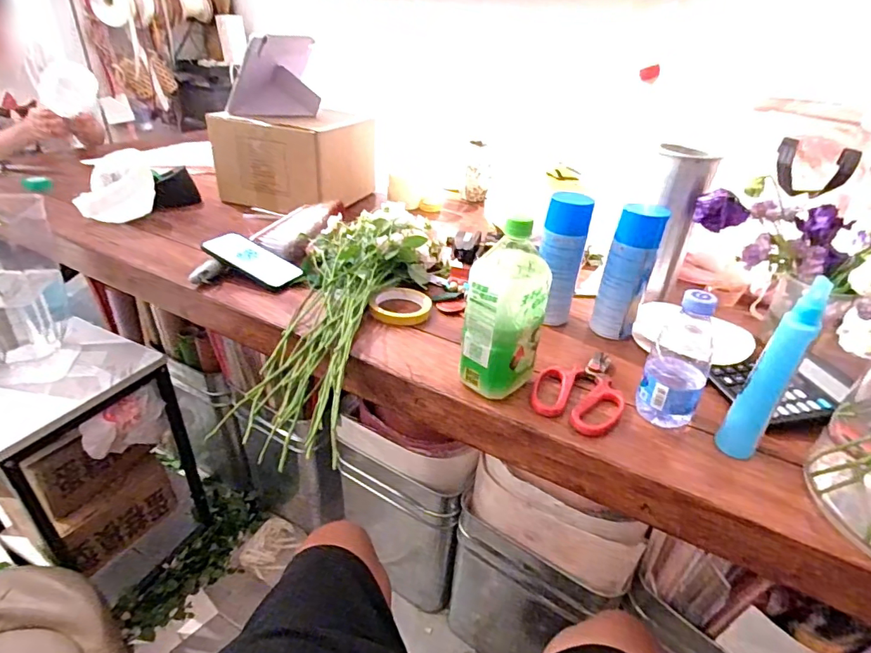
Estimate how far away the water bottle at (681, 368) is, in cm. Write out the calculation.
Edges: (708, 292), (655, 426)
True size parallel to the image plane ≈ 16.4 cm
Size in pixels = √((708 − 655)² + (426 − 292)²) = 144 px
Focal length ≈ 480 px
Distance = focal length × true size ÷ size in pixels = 480 × 16.4 ÷ 144 = 54.7 cm
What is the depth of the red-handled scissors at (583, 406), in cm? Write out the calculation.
Edges: (529, 401), (625, 401)
True size parallel to the image plane ≈ 12.1 cm
Size in pixels = 625 − 529 = 96 px
Distance = focal length × true size ÷ size in pixels = 480 × 12.1 ÷ 96 = 60.5 cm
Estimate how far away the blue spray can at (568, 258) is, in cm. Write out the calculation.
Edges: (574, 192), (545, 325)
True size parallel to the image plane ≈ 20.1 cm
Size in pixels = √((574 − 545)² + (325 − 192)²) = 136 px
Distance = focal length × true size ÷ size in pixels = 480 × 20.1 ÷ 136 = 70.9 cm
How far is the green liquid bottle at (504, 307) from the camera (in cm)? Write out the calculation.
Edges: (522, 217), (486, 398)
True size parallel to the image plane ≈ 21.4 cm
Size in pixels = √((522 − 486)² + (398 − 217)²) = 185 px
Distance = focal length × true size ÷ size in pixels = 480 × 21.4 ÷ 185 = 55.5 cm
